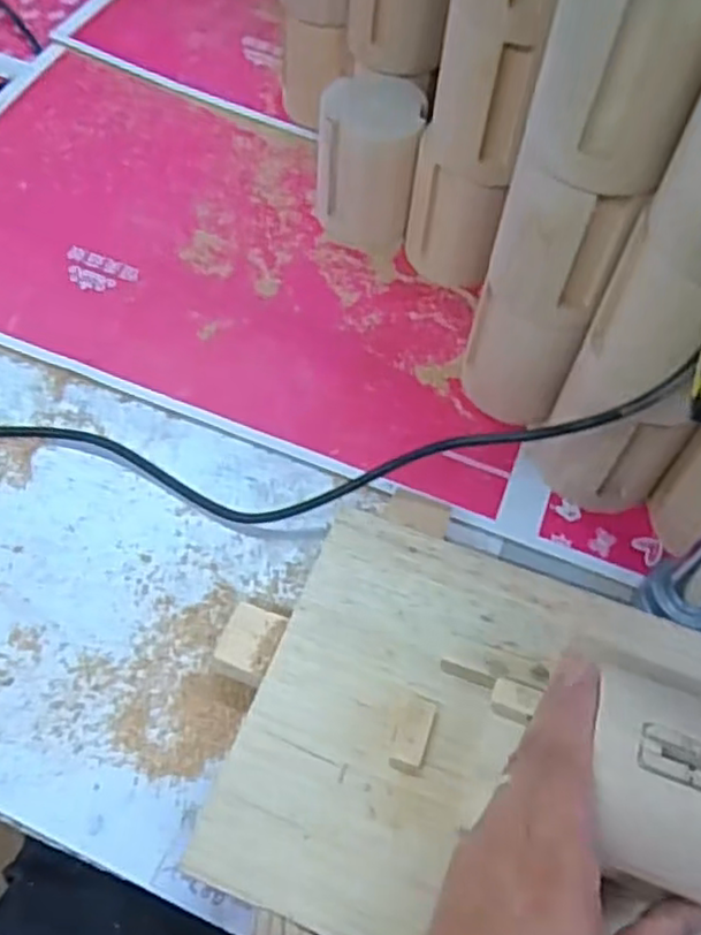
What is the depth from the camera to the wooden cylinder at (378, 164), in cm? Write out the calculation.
Edges: (381, 73), (346, 246)
Physical span parallel to the image plane ≈ 13.5 cm
Span in the image = √((381 − 346)² + (246 − 73)²) = 177 px
Focal length ≈ 790 px
Depth = focal length × physical span ÷ span in the image = 790 × 13.5 ÷ 177 = 60.3 cm
